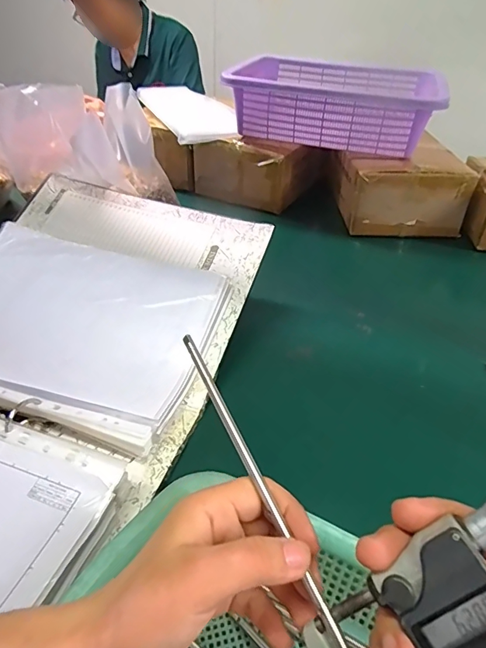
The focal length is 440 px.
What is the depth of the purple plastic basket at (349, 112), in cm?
83.6
